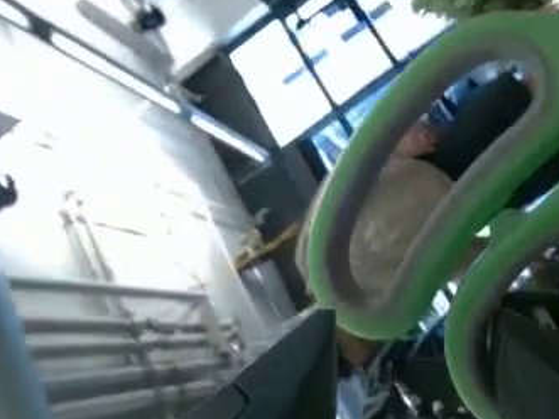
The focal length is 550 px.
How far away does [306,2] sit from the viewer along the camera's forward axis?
164.54 inches

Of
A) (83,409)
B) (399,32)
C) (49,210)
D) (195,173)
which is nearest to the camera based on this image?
(83,409)

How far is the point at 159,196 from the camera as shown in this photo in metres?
3.99

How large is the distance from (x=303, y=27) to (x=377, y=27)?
1.857 feet

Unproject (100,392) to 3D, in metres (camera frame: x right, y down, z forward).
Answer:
(-0.823, 0.862, 2.702)

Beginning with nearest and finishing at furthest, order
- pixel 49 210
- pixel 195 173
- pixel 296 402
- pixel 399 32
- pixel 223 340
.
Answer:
pixel 296 402
pixel 49 210
pixel 223 340
pixel 399 32
pixel 195 173

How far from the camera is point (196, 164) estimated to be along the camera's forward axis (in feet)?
15.16

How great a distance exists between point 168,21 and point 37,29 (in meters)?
1.24

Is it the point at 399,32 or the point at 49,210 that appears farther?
the point at 399,32

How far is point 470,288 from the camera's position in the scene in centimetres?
9.8

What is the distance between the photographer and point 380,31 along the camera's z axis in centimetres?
410.9

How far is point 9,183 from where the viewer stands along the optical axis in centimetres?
294.7

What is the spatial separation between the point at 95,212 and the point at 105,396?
1.14m

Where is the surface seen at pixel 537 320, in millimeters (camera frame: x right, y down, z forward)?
(145, 62, 288)

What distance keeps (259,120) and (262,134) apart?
109mm

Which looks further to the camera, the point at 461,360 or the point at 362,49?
the point at 362,49

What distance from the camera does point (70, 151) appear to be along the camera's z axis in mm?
3531

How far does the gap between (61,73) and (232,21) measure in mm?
1295

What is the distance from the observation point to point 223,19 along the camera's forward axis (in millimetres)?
4391

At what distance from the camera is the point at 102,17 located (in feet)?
13.87

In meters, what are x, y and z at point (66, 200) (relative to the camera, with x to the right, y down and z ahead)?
(-1.151, -0.044, 3.285)

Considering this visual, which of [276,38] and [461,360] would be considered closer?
[461,360]

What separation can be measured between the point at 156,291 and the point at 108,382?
749 millimetres
